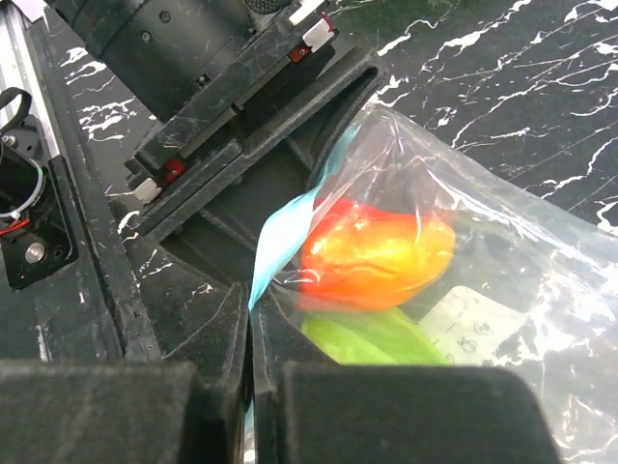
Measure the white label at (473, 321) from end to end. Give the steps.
Actual span ≈ 4.9 cm
Edge pixels: (443, 353), (493, 300)
Span in pixels = √((493 − 443)² + (353 − 300)²) = 73 px
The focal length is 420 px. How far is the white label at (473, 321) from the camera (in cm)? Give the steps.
Depth = focal length × actual span ÷ span in pixels = 420 × 4.9 ÷ 73 = 28.2 cm
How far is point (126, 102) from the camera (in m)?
0.436
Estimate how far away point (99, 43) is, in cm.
14.9
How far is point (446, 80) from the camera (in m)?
0.345
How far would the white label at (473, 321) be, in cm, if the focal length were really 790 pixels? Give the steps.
Depth = focal length × actual span ÷ span in pixels = 790 × 4.9 ÷ 73 = 53.0 cm
